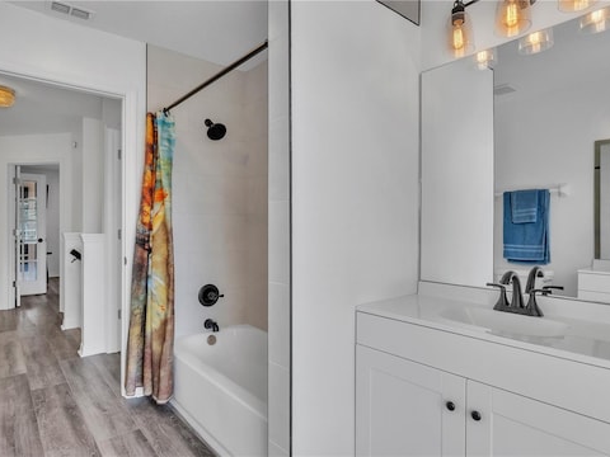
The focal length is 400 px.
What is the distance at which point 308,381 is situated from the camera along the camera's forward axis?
156cm

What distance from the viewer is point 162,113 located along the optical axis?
2542mm

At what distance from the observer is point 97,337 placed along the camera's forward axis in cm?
349

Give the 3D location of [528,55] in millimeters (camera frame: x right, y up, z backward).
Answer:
(932, 727, -1725)

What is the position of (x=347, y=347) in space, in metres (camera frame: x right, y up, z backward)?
(0.18, -0.49, -1.68)

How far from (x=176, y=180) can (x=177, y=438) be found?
1.62 m

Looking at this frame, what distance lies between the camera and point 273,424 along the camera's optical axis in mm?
1624

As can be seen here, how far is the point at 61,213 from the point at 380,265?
4696 millimetres

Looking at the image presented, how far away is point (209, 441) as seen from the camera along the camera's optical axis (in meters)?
2.10

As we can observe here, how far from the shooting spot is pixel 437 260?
78.4 inches

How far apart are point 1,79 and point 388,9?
3265mm

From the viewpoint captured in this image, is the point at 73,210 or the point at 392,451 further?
the point at 73,210

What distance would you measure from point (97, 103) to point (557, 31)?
3.76 metres

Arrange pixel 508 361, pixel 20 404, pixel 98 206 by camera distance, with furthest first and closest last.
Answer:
pixel 98 206
pixel 20 404
pixel 508 361

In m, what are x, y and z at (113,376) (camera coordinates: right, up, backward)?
(-1.45, -1.12, -2.99)

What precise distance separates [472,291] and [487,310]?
0.15 meters

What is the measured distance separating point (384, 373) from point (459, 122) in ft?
3.99

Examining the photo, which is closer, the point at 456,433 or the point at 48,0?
the point at 456,433

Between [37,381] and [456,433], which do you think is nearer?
[456,433]

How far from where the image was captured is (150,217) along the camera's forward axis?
8.28 ft

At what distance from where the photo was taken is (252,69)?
3020 millimetres

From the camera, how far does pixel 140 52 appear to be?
2.63 m

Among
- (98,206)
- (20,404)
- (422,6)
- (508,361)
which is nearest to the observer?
(508,361)
